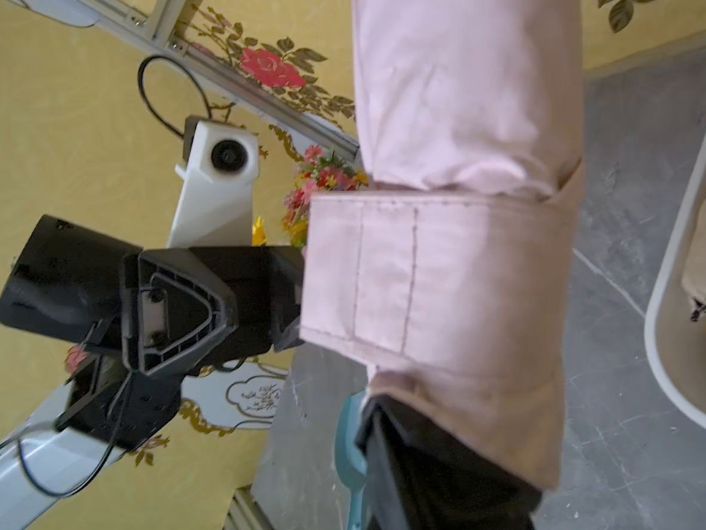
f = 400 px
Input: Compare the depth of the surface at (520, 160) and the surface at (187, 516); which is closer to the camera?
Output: surface at (520, 160)
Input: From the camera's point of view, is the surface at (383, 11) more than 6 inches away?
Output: no
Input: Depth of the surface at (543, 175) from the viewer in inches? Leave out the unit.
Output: 2.6
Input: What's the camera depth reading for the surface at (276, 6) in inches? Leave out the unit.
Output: 23.0
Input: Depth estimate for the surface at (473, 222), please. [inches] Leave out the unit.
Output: 2.6
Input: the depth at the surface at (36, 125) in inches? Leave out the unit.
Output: 28.2
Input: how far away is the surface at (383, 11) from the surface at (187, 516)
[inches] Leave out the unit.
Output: 37.3
